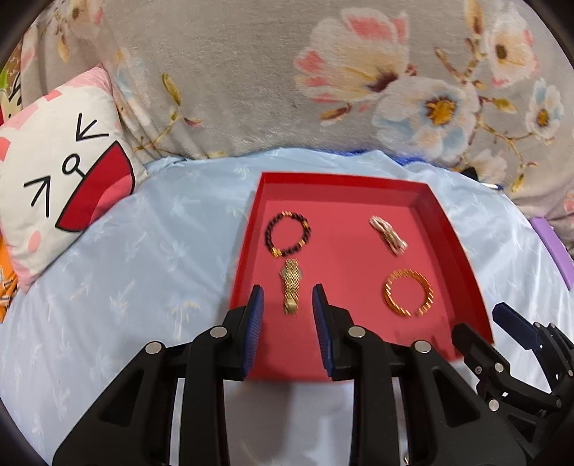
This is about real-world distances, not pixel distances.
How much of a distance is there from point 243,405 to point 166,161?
0.450 metres

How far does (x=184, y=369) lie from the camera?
6.4cm

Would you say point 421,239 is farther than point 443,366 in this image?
Yes

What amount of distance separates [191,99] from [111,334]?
14.84 inches

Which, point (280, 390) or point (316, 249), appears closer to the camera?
point (280, 390)

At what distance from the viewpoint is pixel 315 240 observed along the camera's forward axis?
266 mm

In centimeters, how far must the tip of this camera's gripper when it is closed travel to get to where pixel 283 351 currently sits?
8.8

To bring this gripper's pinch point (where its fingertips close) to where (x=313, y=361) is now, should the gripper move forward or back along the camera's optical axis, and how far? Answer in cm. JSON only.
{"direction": "forward", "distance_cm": 4.2}

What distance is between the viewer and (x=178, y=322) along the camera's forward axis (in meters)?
0.190

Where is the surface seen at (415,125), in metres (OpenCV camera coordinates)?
(0.233, -0.196, 0.319)

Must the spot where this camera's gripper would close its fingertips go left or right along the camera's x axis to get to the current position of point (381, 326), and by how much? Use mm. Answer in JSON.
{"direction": "right", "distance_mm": 94}

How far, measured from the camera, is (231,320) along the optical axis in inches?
3.46

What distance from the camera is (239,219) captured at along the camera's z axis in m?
0.289

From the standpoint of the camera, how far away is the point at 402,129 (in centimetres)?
33.5

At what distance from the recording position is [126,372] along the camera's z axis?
0.158ft

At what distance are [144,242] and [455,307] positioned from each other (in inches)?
15.89

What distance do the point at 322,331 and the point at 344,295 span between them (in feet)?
0.449

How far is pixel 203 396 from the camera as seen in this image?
1.80 inches

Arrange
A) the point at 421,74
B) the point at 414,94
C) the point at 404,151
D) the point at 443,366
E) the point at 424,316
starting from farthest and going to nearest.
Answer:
the point at 404,151 > the point at 414,94 > the point at 421,74 > the point at 424,316 > the point at 443,366

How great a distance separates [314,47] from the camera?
236 millimetres

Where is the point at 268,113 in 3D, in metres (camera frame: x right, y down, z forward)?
(-0.033, -0.206, 0.341)

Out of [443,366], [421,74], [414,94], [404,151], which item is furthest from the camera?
[404,151]

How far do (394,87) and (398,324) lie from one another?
34.3 cm

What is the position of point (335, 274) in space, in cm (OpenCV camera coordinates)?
(5.3, 4.6, 23.4)

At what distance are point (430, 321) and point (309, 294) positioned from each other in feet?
0.457

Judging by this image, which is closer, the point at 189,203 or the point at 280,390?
the point at 280,390

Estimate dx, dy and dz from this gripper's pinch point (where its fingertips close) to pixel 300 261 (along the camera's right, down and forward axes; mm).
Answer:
(14, -2, 115)
